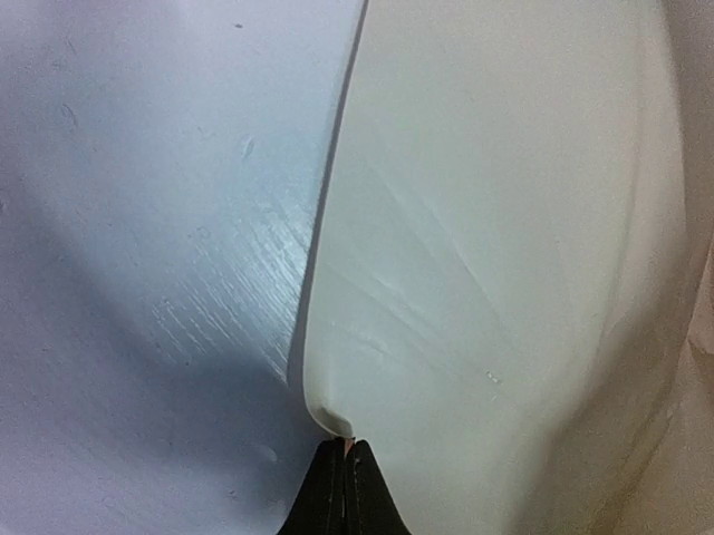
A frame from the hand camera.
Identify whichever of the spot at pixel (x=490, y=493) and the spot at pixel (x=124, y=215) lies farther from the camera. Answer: spot at pixel (x=490, y=493)
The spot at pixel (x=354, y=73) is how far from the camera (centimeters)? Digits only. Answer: 7.4
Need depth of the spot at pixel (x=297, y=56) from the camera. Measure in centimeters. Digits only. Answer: 6.9
